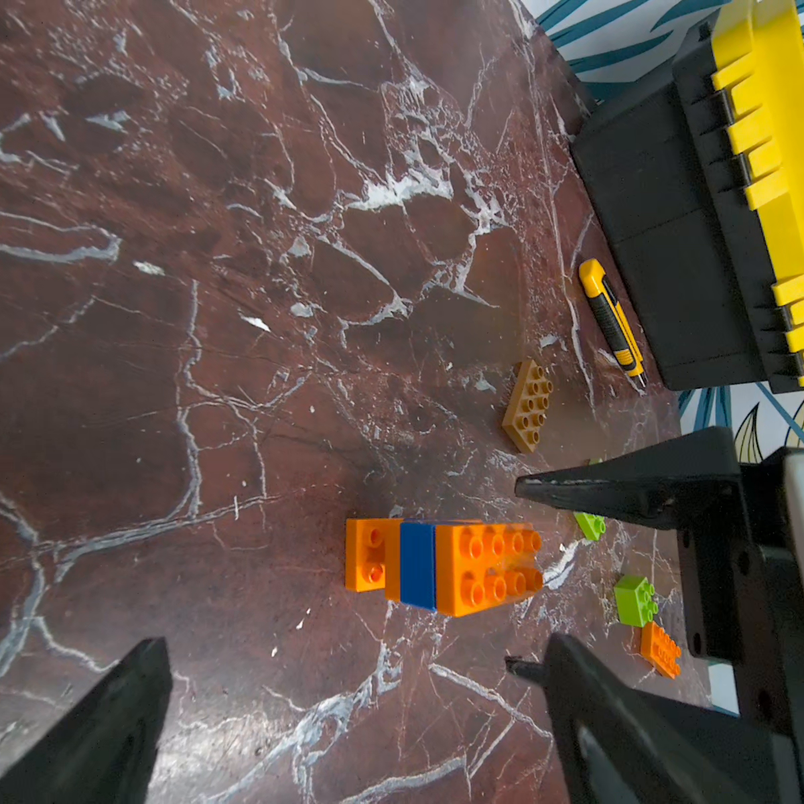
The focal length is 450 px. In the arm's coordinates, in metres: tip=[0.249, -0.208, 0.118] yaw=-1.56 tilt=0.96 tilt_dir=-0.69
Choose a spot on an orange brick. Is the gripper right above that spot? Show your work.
Orange brick: pixel (488, 573)
Spot straight below the gripper: (169, 588)
Error right in the picture ≈ 0.103 m
Error up in the picture ≈ 0.002 m
Picture right, in the arm's axes = (cos(yaw), sin(yaw)) = (cos(-1.56), sin(-1.56)) = (0.011, -1.000)
Picture up, in the arm's axes = (-sin(yaw), cos(yaw)) = (1.000, 0.011)
Move = error right * picture right + error up * picture up = 0.103 * (0.011, -1.000) + 0.002 * (1.000, 0.011) = (0.003, -0.103) m
Target = tip + move = (0.249, -0.208) + (0.003, -0.103) = (0.252, -0.311) m
Length of the move = sqrt(0.003^2 + (-0.103)^2) = 0.103 m
Lined up (within 0.02 m)? 0.103 >= 0.02, so no
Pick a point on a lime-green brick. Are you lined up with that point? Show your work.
Lime-green brick: pixel (636, 590)
Spot straight below the gripper: (169, 588)
Error right in the picture ≈ 0.404 m
Error up in the picture ≈ -0.045 m
Picture right, in the arm's axes = (cos(yaw), sin(yaw)) = (cos(-1.56), sin(-1.56)) = (0.011, -1.000)
Picture up, in the arm's axes = (-sin(yaw), cos(yaw)) = (1.000, 0.011)
Move = error right * picture right + error up * picture up = 0.404 * (0.011, -1.000) + (-0.045) * (1.000, 0.011) = (-0.041, -0.404) m
Target = tip + move = (0.249, -0.208) + (-0.041, -0.404) = (0.208, -0.612) m
Length of the move = sqrt((-0.041)^2 + (-0.404)^2) = 0.406 m
Lined up (within 0.02 m)? 0.406 >= 0.02, so no
